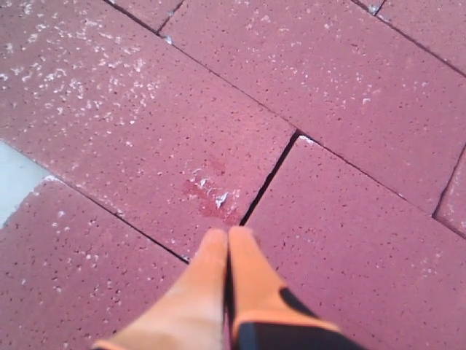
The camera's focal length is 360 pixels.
how far from the brick at pixel column 373, row 264 are the gripper tips right now
In millimeters, please. Digits only.
Answer: 164
